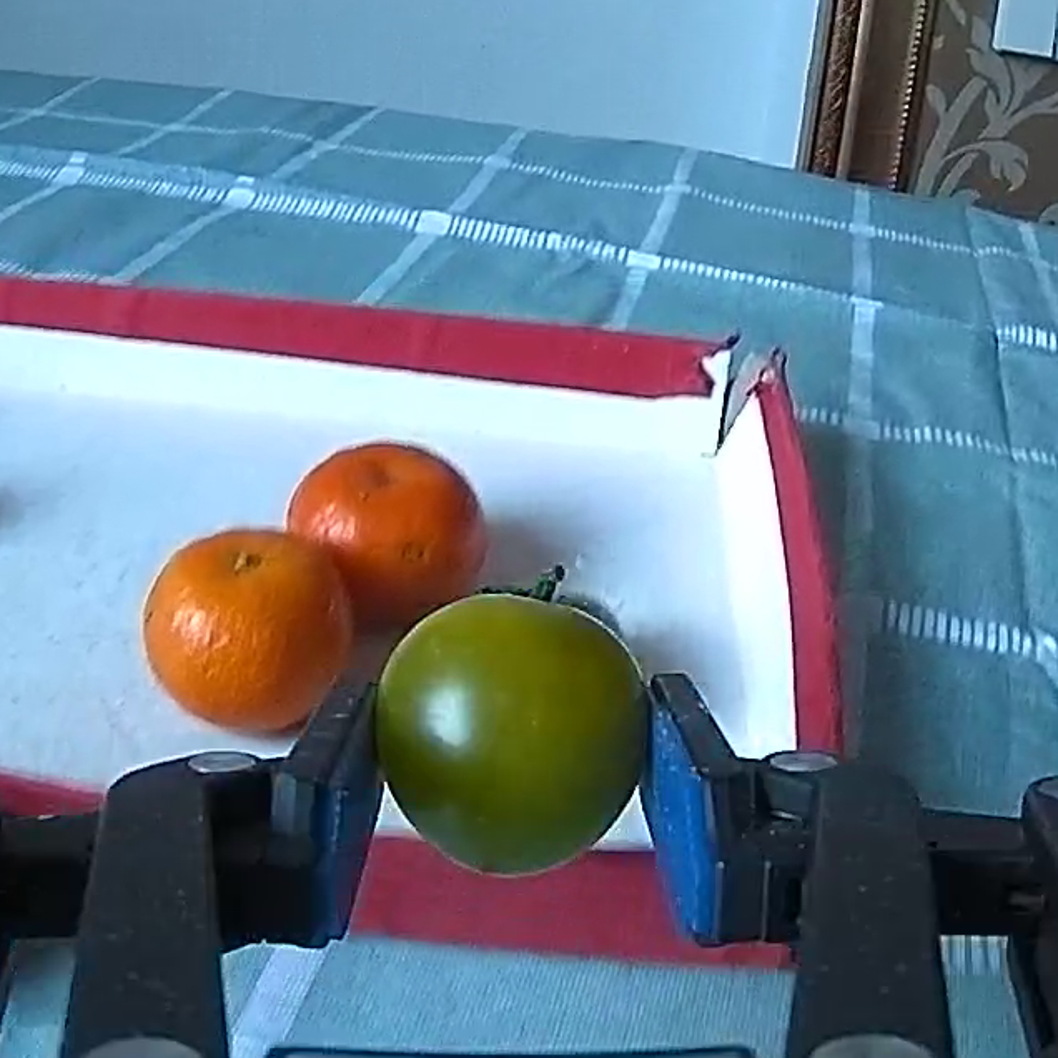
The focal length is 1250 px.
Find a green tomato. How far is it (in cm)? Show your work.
Location: (508, 706)
Edges: (511, 594), (511, 874)
Apparent span = 874 - 594 = 280 px
True span ≈ 3.0 cm
Distance from the camera = focal length * true span / apparent span = 1250 * 3.0 / 280 = 13.4 cm
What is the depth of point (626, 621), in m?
0.293
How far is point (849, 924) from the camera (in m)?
0.071
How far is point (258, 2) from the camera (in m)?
0.873
